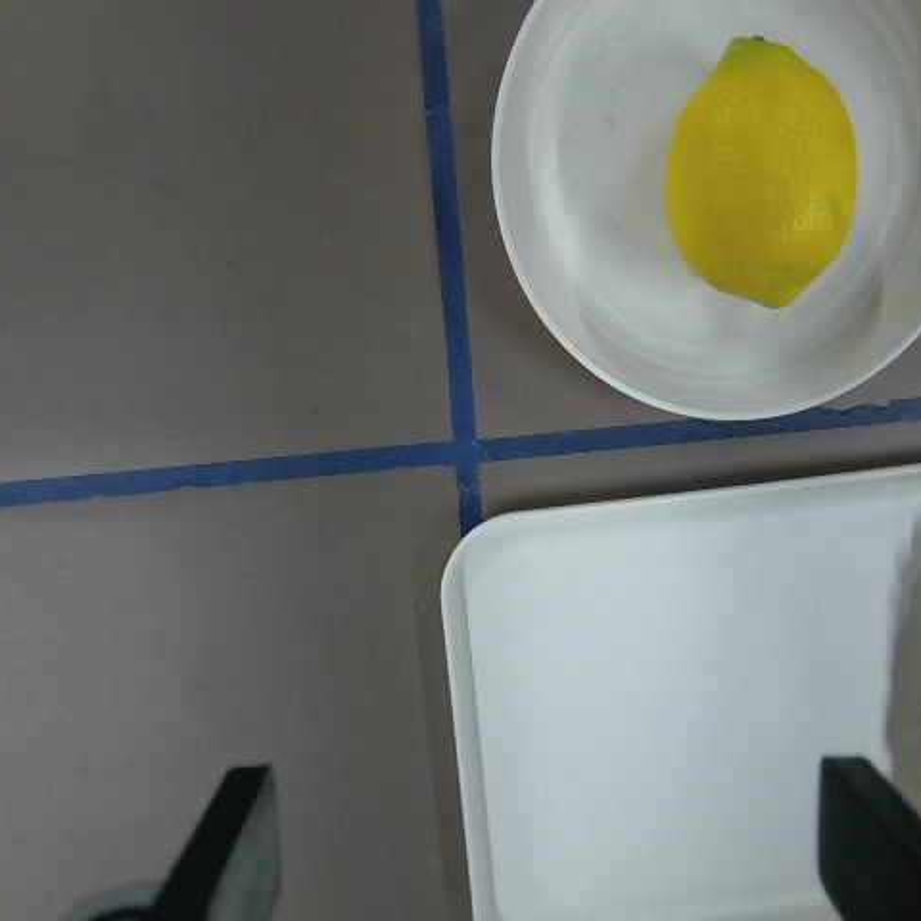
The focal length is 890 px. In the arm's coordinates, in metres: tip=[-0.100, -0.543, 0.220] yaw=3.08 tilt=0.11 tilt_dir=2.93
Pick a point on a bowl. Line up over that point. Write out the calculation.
Bowl: pixel (601, 77)
Spot straight below the gripper: (451, 532)
Offset right in the picture ≈ 0.060 m
Offset up in the picture ≈ 0.179 m
Picture right, in the arm's axes = (cos(yaw), sin(yaw)) = (cos(3.08), sin(3.08)) = (-0.998, 0.062)
Picture up, in the arm's axes = (-sin(yaw), cos(yaw)) = (-0.062, -0.998)
Move = offset right × picture right + offset up × picture up = 0.060 × (-0.998, 0.062) + 0.179 × (-0.062, -0.998) = (-0.071, -0.175) m
Target = tip + move = (-0.100, -0.543) + (-0.071, -0.175) = (-0.171, -0.718) m
Distance to move = √((-0.071)² + (-0.175)²) = 0.189 m
Lined up to begin with (within 0.02 m)? 0.189 ≥ 0.02, so no
